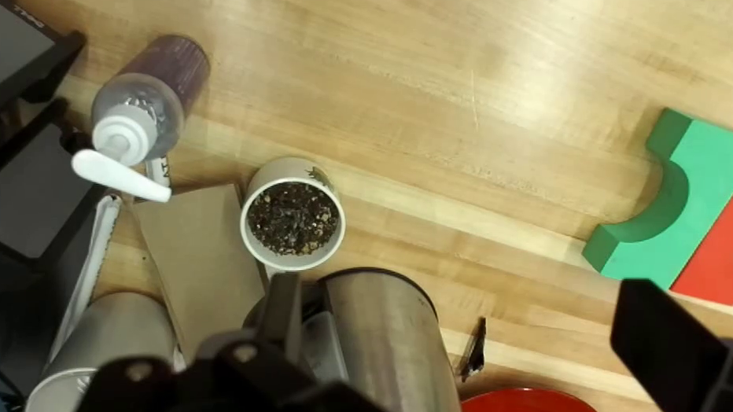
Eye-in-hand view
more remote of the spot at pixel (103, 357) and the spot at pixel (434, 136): spot at pixel (434, 136)
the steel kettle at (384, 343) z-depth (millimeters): 458
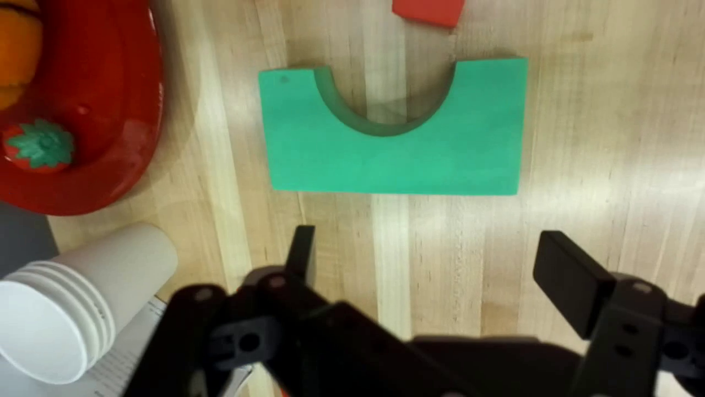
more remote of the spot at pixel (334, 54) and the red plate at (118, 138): red plate at (118, 138)
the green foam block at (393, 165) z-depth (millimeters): 241
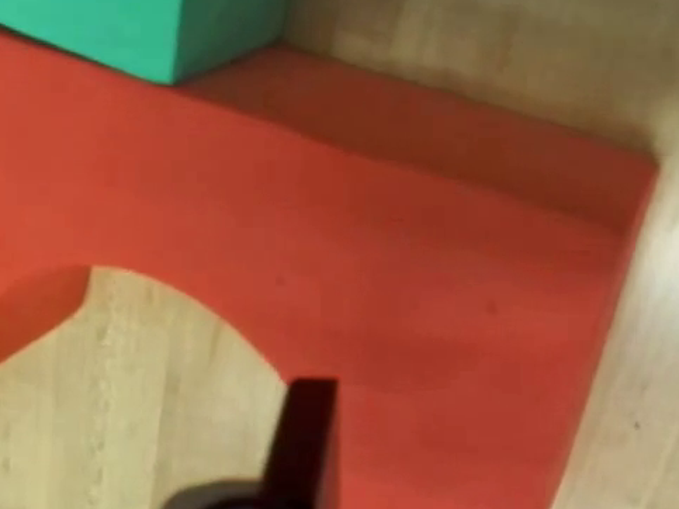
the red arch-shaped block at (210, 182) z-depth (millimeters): 169
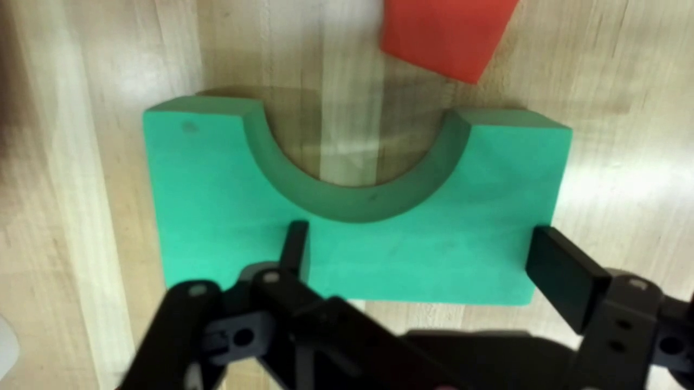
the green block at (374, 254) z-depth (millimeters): 162
